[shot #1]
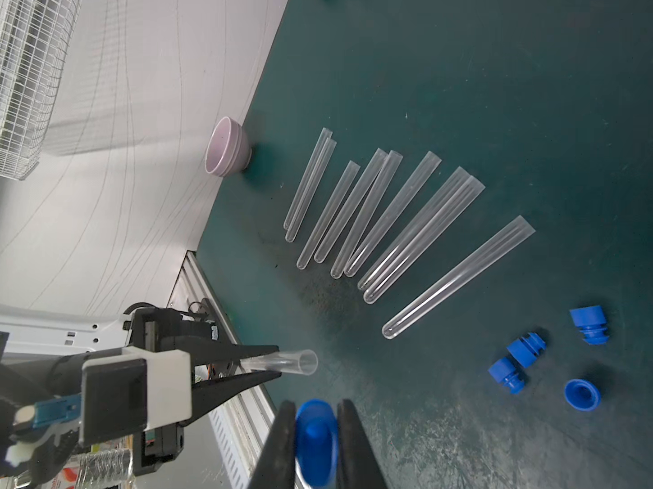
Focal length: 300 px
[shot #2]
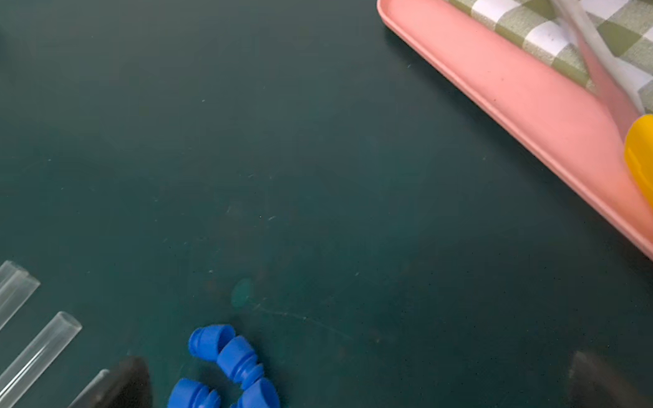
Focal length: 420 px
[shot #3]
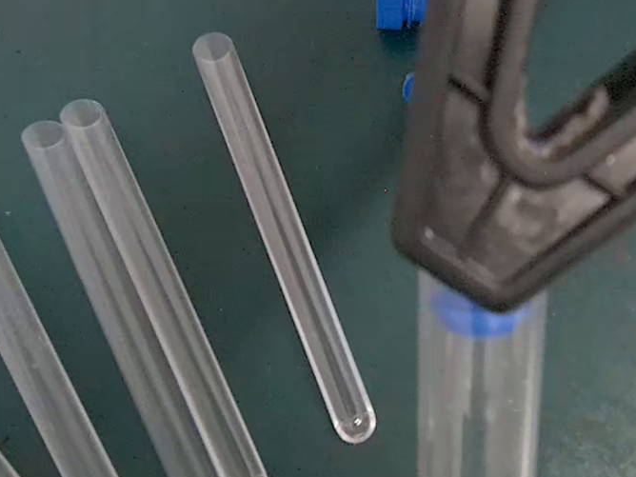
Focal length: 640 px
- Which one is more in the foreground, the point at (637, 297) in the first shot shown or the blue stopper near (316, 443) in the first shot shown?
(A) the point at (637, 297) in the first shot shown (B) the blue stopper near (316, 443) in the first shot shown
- (B)
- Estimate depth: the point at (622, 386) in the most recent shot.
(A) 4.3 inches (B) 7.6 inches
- (B)
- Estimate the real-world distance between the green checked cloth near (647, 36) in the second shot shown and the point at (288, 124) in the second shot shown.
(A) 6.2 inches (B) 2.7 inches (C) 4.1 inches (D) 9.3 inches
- (D)
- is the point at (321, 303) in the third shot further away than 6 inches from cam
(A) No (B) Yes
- (B)
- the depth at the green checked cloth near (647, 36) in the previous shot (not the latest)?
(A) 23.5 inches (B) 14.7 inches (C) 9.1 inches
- (C)
